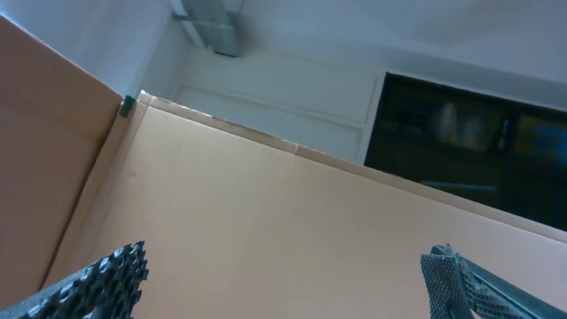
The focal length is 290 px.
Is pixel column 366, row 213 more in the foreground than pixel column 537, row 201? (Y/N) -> Y
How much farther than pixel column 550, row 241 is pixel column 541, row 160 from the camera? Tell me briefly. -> In this image, pixel column 541, row 160 is behind pixel column 550, row 241 by roughly 1.62 metres.
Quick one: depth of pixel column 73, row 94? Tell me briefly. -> Relative to the camera, pixel column 73, row 94 sits at a depth of 0.66 metres.
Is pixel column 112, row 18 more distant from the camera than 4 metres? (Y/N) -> N
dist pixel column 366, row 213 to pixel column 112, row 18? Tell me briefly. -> Straight-line distance, pixel column 366, row 213 to pixel column 112, row 18: 2.50 metres.
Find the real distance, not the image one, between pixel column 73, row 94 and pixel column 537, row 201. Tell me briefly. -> Pixel column 73, row 94 and pixel column 537, row 201 are 3.16 metres apart.
